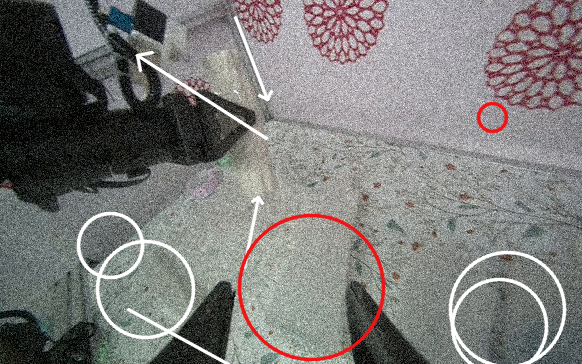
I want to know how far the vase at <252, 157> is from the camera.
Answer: Roughly 0.276 metres
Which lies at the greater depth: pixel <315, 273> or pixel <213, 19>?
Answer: Pixel <213, 19>
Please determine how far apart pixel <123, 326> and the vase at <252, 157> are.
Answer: Roughly 0.422 metres
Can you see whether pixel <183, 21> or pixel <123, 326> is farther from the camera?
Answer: Pixel <183, 21>
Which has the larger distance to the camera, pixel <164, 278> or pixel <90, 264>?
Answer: Pixel <90, 264>
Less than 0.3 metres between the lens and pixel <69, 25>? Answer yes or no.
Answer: No
